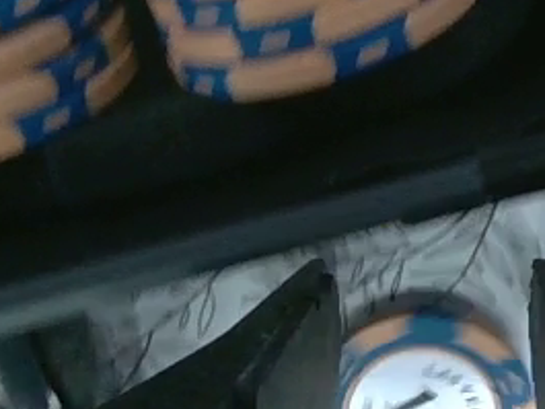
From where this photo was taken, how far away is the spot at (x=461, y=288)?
Approximately 14.9 centimetres.
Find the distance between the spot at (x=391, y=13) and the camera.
Around 9.1 centimetres.
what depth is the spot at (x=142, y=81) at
It's roughly 10.8 centimetres from the lens.
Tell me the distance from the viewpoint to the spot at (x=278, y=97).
It's about 9.9 centimetres away.
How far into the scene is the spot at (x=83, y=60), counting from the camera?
That's 10.7 centimetres.
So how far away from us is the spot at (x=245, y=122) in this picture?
Somewhere near 10.0 centimetres.
